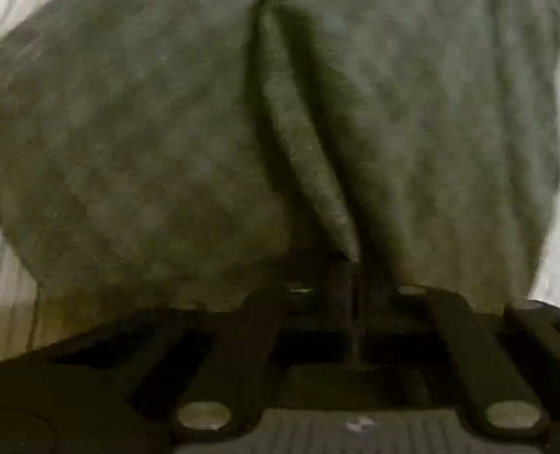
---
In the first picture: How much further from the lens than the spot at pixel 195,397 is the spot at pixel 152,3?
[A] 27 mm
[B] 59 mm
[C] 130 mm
B
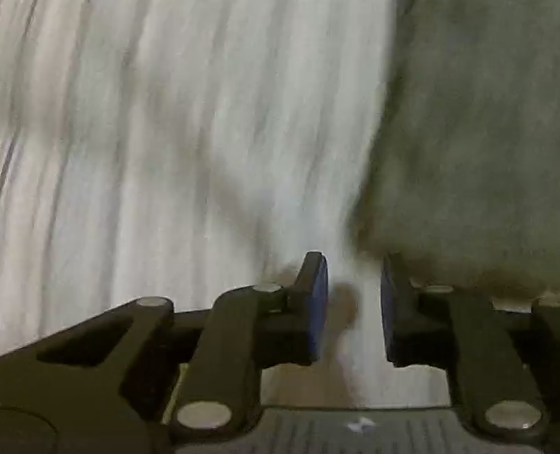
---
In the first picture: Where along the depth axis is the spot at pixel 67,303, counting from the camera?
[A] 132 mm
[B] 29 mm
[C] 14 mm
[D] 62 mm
A
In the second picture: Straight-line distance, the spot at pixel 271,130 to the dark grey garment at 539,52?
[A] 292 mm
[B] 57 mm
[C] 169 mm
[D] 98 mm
C
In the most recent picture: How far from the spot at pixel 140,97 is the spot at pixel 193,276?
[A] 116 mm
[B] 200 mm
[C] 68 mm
C
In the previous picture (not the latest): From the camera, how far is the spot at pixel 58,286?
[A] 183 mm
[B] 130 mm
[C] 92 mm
B
